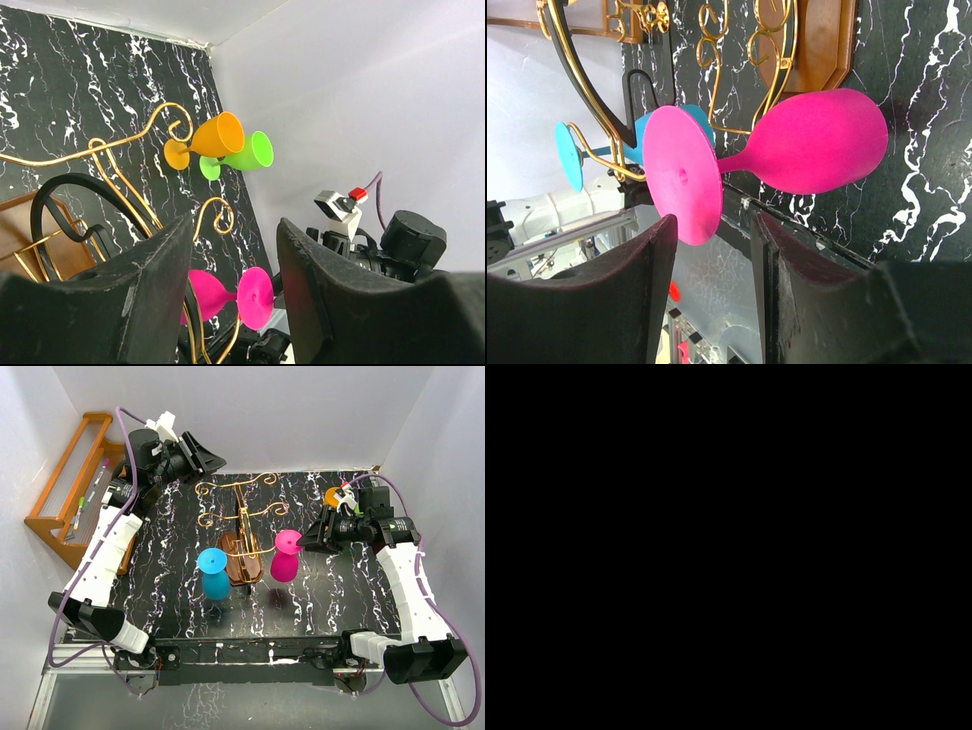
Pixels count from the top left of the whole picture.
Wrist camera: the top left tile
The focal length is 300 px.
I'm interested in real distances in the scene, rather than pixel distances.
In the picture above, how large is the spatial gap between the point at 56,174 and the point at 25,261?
5.55 inches

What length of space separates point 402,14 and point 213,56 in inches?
19.94

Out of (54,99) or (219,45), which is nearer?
(54,99)

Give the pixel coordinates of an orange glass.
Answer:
(213,140)

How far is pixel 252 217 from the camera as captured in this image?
867 millimetres

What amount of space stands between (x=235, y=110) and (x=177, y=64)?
217 millimetres

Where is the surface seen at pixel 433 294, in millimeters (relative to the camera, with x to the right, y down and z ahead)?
(23, 13, 34)

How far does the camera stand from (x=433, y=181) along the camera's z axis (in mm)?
628

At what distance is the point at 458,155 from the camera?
1.948 ft

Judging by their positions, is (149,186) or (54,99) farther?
(149,186)

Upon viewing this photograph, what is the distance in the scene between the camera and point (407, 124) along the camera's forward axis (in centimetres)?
63.9

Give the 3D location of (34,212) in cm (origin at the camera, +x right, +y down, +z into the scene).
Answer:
(-25.2, 3.6, 36.5)

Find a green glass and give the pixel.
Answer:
[244,155]

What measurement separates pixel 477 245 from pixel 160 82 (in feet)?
2.553

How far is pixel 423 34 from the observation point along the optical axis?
0.601m

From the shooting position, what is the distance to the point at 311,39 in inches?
28.90

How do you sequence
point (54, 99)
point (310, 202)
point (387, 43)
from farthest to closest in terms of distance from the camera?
point (310, 202) > point (387, 43) > point (54, 99)

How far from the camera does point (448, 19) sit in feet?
1.890

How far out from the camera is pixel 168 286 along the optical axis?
9.9 centimetres
